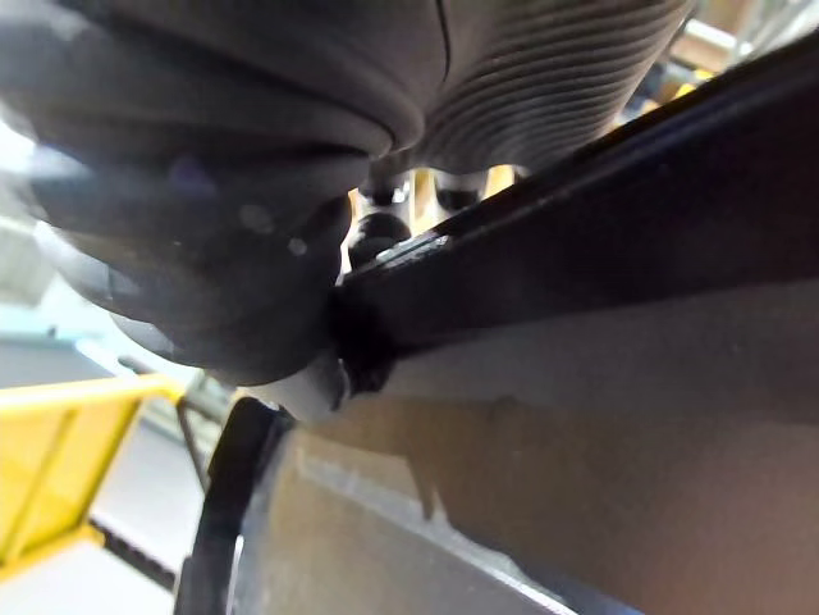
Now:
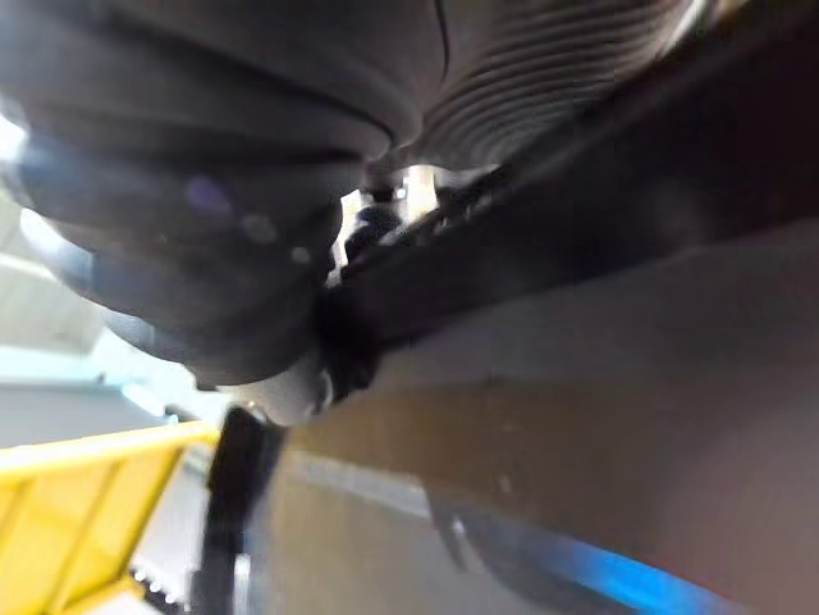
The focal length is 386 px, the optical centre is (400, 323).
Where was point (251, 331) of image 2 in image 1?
on the gripper
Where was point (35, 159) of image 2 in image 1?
on the gripper
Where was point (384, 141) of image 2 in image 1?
on the gripper
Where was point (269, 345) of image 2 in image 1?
on the gripper
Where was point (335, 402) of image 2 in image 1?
on the gripper
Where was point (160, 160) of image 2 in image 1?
on the gripper
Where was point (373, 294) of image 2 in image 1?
on the gripper
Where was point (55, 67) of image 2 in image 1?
on the gripper
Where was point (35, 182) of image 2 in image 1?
on the gripper
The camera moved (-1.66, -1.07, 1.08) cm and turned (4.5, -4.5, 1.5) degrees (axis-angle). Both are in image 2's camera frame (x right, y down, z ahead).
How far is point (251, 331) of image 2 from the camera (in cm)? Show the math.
In image 1: it moves with the camera, so can't triangulate
Depth ≈ 6.5 cm
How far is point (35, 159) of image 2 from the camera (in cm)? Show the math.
In image 1: it moves with the camera, so can't triangulate
Depth ≈ 3.4 cm
